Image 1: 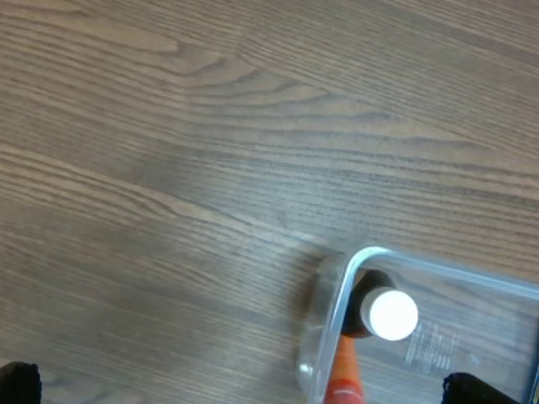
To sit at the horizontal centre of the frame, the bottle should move left.
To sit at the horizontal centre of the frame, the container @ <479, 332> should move left.
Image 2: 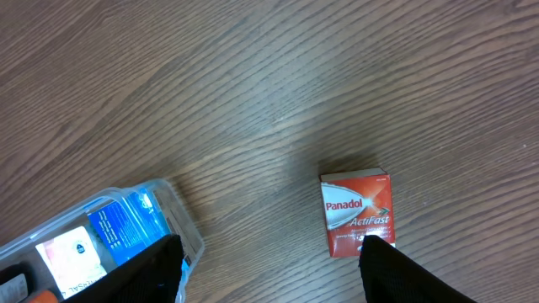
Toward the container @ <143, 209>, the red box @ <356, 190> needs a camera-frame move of 22 cm left, 2 cm down and 2 cm back.
